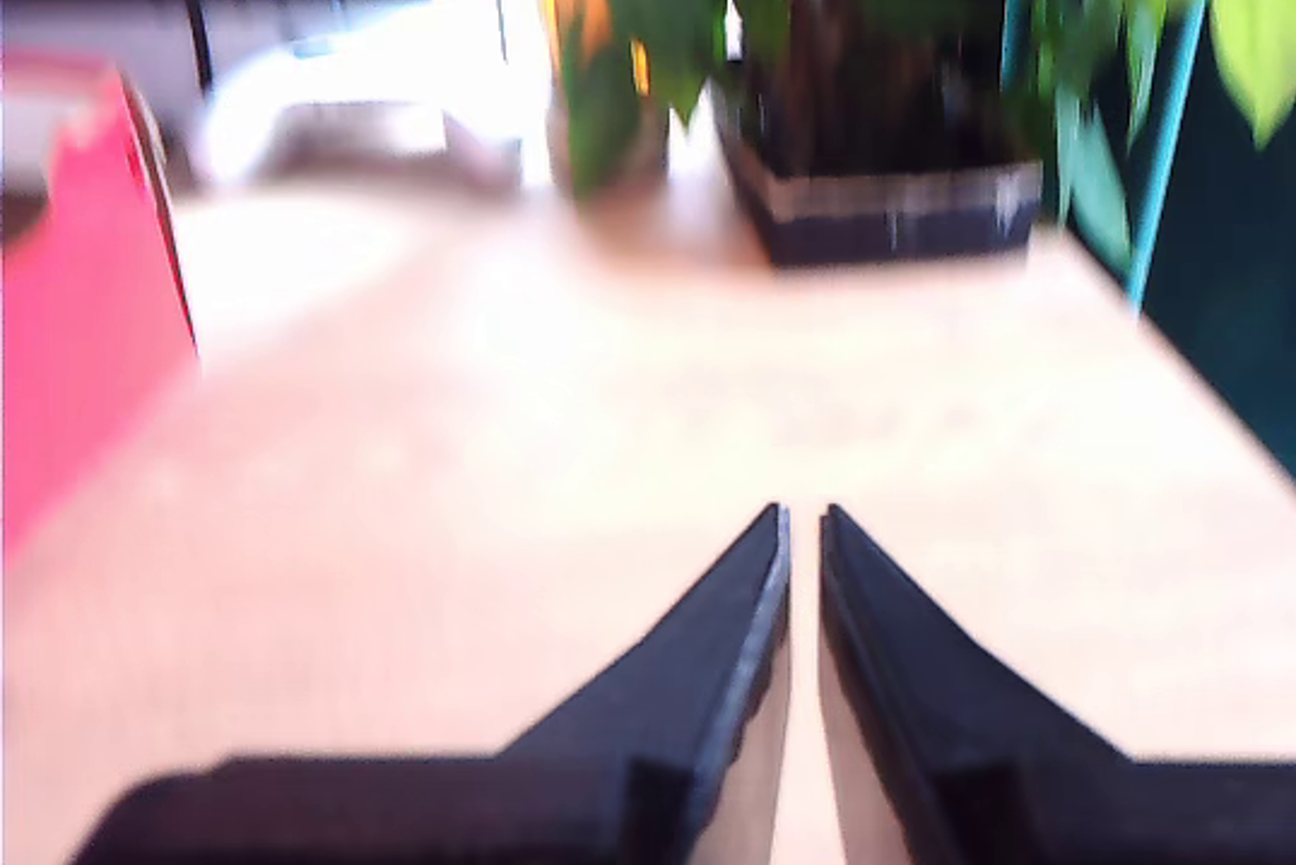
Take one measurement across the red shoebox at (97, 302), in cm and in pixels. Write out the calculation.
True span: about 12.6 cm
Opposite edges: (97, 61), (97, 461)
Span in the image = 461 - 61 = 400 px
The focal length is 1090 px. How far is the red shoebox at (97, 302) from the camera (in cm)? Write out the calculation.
Depth = focal length * true span / span in the image = 1090 * 12.6 / 400 = 34.3 cm
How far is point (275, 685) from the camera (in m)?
0.273
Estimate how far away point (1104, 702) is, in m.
0.274
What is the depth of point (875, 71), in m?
0.502
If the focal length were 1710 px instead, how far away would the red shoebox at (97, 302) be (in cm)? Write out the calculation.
Depth = focal length * true span / span in the image = 1710 * 12.6 / 400 = 53.9 cm
